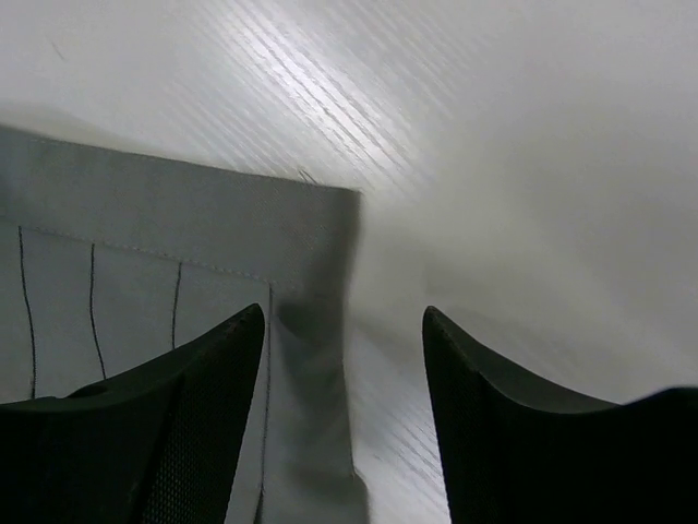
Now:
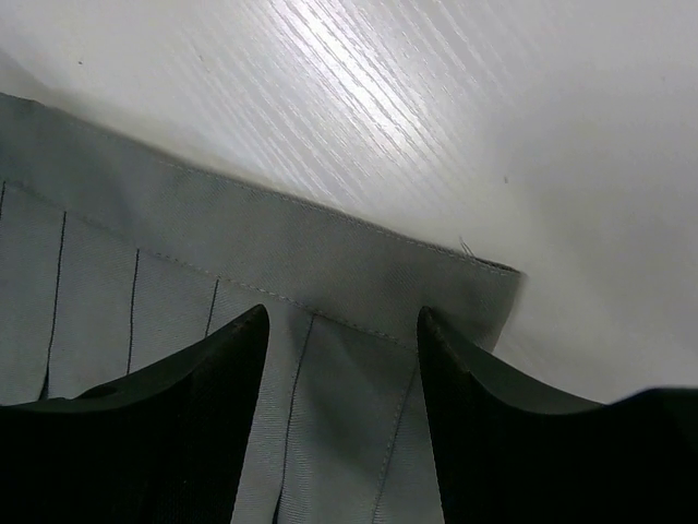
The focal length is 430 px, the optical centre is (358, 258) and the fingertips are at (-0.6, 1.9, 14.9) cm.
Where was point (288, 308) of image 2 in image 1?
[157, 260]
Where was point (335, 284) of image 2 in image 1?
[197, 231]
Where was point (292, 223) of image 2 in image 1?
[154, 180]
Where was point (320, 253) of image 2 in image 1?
[181, 204]
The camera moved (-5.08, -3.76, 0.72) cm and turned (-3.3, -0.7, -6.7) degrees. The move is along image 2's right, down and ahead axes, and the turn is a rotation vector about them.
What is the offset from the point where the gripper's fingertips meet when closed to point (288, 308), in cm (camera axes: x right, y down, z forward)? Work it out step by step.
Same point in image 1: (157, 260)
Lens distortion: small
With the camera's turn undone = (157, 260) rotated by (3.3, 0.7, 6.7) degrees = (165, 212)
Parallax in x = 165 - 288 = -123 px
Pixels from centre = 165 - 358 = -193 px
Depth = (focal length × move right - pixels from centre × move ahead) / parallax = (430 × (-5.08) - (-193) × 0.72) / (-123) = (-2184.4 - (-138.96)) / (-123) = -2045.44 / (-123) = 16.6 cm
Right of the camera = (x - centre x) × depth / focal length = (288 - 358) × 16.6 / 430 = -2.7 cm
Down from the camera = (y - centre y) × depth / focal length = (308 - 258) × 16.6 / 430 = 1.9 cm
Offset = (right, down, depth) - fingertips = (-2.7, 1.9, 16.6) - (-0.6, 1.9, 14.9) = (-2.1, 0.0, 1.7) cm
If I closed now, would that point be between the fingertips? maybe
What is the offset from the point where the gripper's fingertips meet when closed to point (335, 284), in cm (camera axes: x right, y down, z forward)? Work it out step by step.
Same point in image 1: (197, 231)
Lens distortion: small
With the camera's turn undone = (197, 231) rotated by (3.3, 0.7, 6.7) degrees = (208, 188)
Parallax in x = 208 - 335 = -127 px
Pixels from centre = 208 - 358 = -150 px
Depth = (focal length × move right - pixels from centre × move ahead) / parallax = (430 × (-5.08) - (-150) × 0.72) / (-127) = (-2184.4 - (-108)) / (-127) = -2076.4 / (-127) = 16.3 cm
Right of the camera = (x - centre x) × depth / focal length = (335 - 358) × 16.3 / 430 = -0.9 cm
Down from the camera = (y - centre y) × depth / focal length = (284 - 258) × 16.3 / 430 = 1.0 cm
Offset = (right, down, depth) - fingertips = (-0.9, 1.0, 16.3) - (-0.6, 1.9, 14.9) = (-0.3, -0.9, 1.4) cm
If I closed now, would that point be between the fingertips? no
